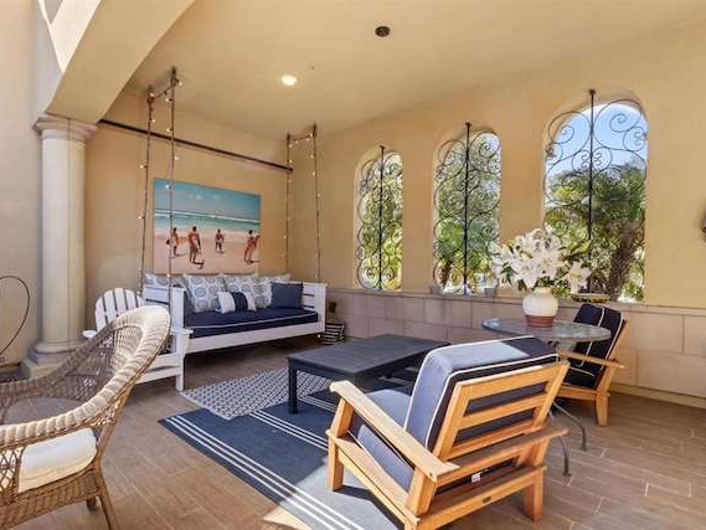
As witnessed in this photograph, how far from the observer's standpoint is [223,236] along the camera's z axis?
536 cm

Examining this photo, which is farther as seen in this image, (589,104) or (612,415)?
(589,104)

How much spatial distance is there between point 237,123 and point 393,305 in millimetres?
3283

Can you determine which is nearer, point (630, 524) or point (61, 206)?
point (630, 524)

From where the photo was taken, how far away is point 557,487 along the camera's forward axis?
1977 mm

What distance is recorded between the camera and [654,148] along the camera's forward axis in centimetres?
331

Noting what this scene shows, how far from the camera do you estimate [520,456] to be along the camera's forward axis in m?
1.65

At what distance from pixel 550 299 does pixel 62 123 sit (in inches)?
175

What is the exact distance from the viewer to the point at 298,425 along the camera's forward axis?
2.68 metres

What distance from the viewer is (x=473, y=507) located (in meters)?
1.45

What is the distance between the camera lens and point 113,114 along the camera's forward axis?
14.4 ft

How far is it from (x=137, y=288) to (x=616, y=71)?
17.9ft

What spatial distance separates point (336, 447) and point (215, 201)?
421 cm

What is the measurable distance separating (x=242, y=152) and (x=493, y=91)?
344 centimetres

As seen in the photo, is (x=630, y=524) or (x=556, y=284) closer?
(x=630, y=524)

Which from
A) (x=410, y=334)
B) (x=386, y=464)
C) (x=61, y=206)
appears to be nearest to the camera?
(x=386, y=464)

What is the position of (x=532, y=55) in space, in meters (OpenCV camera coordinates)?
(1.70, -1.98, 3.67)

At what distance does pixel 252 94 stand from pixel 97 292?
282 centimetres

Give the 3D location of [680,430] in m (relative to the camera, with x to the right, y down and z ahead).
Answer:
(2.26, 1.14, 2.68)

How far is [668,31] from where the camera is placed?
3.25 m

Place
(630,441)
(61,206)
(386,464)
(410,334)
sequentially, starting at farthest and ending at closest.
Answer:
(410,334) > (61,206) > (630,441) > (386,464)

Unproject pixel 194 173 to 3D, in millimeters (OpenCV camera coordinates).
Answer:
(-2078, -1200, 5081)

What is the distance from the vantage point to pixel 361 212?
5578 mm
